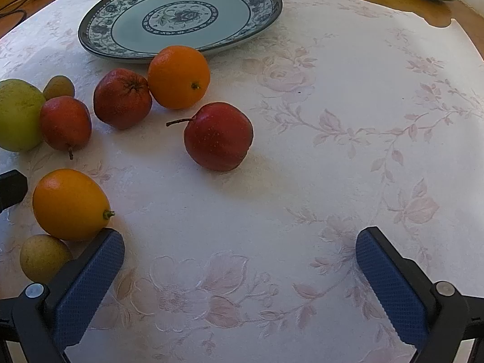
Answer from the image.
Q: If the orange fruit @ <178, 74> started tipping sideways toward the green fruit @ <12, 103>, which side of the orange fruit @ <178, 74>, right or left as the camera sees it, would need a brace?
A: Left.
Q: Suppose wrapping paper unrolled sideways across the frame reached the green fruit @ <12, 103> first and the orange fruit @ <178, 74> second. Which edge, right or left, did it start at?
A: Left.
